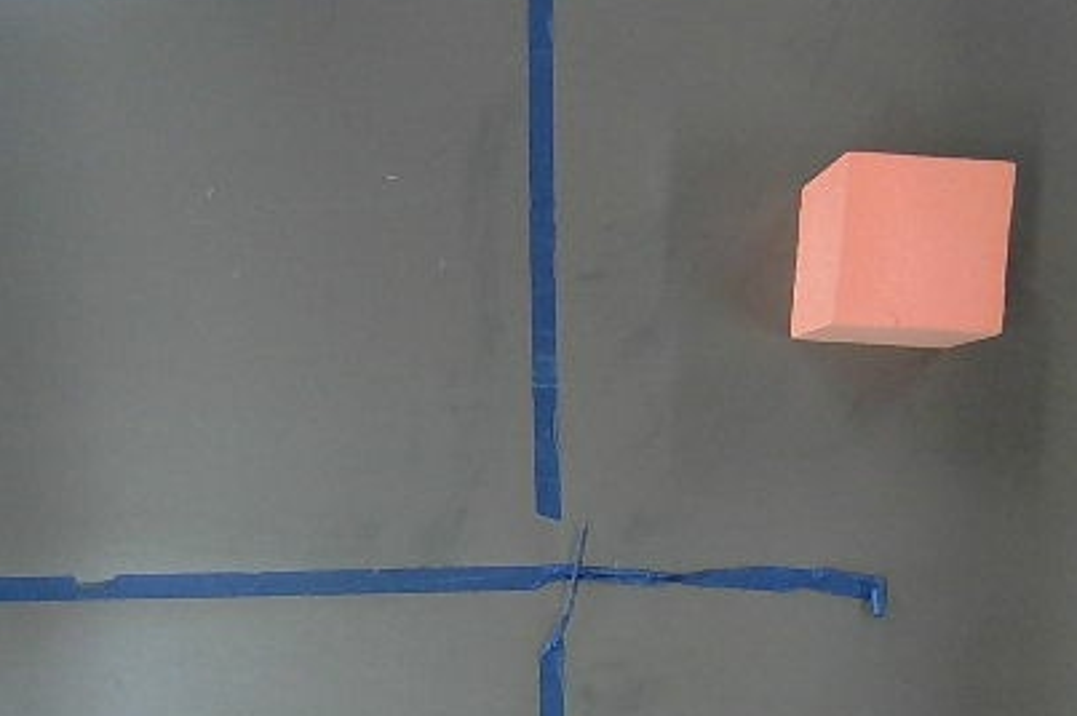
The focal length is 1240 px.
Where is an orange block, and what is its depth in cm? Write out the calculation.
Position in the image: (904, 233)
Opposite edges: (799, 243), (1007, 257)
Apparent size = sqrt((1007 - 799)^2 + (257 - 243)^2) = 208 px
True size: about 7.5 cm
Distance from the camera = focal length * true size / apparent size = 1240 * 7.5 / 208 = 44.7 cm
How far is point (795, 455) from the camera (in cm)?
49.6
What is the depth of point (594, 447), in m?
0.49
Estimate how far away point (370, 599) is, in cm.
49.7
